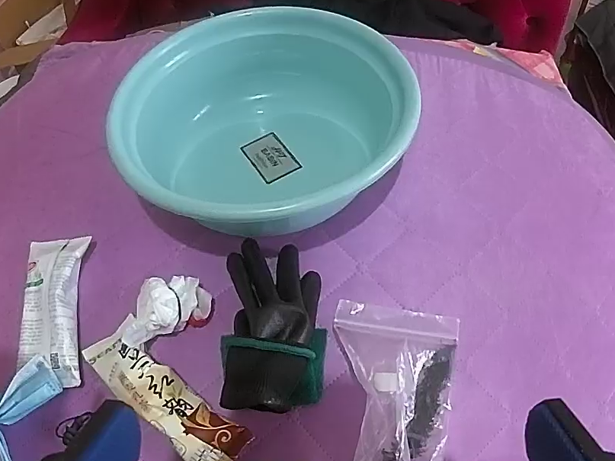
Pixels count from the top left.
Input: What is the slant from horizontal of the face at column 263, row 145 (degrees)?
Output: 1
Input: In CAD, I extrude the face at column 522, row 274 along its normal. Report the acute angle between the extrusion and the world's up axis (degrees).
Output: 0
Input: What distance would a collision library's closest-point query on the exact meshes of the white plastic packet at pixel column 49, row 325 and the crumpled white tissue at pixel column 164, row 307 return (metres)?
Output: 0.050
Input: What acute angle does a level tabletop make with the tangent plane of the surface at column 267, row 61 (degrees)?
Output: 62
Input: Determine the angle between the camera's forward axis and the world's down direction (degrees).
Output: 32
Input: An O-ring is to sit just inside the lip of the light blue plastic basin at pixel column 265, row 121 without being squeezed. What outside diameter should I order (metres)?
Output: 0.257
